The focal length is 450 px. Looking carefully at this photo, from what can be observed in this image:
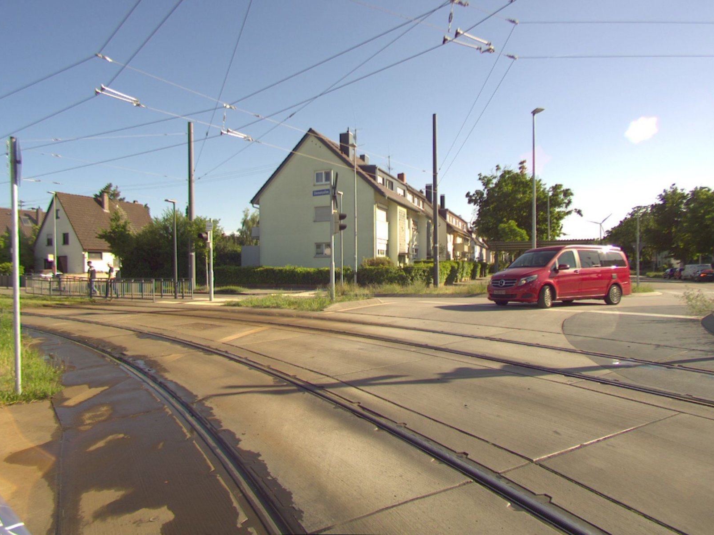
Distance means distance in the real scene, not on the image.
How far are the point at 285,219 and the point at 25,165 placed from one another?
101 feet

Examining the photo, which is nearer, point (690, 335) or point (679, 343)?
point (679, 343)

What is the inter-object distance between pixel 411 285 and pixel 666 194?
6542 cm

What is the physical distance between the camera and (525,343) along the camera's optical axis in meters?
8.00

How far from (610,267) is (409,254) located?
2215cm

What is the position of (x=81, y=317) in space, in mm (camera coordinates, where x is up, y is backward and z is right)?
(-1506, -13438, -8591)

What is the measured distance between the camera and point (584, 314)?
11.2 meters

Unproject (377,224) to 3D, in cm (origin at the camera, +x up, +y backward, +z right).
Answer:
(314, -3399, 154)

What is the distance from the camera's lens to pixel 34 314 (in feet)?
47.2

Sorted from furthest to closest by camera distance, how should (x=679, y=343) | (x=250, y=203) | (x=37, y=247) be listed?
(x=37, y=247) > (x=250, y=203) > (x=679, y=343)

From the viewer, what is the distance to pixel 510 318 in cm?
1109

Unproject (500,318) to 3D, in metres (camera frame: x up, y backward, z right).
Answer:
(-1.22, -11.24, 3.55)

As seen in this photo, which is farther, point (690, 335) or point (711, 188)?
point (711, 188)

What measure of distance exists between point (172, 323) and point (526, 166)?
145ft

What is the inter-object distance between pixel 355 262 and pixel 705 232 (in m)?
50.9

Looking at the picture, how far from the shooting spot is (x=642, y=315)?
413 inches

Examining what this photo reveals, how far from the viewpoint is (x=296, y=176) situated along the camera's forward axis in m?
35.3

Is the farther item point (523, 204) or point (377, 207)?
point (523, 204)

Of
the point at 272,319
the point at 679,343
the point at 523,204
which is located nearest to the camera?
the point at 679,343

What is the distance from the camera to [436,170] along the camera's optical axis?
28.7 metres

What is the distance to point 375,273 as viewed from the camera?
1076 inches

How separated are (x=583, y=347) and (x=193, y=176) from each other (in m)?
25.0

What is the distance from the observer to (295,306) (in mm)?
16310
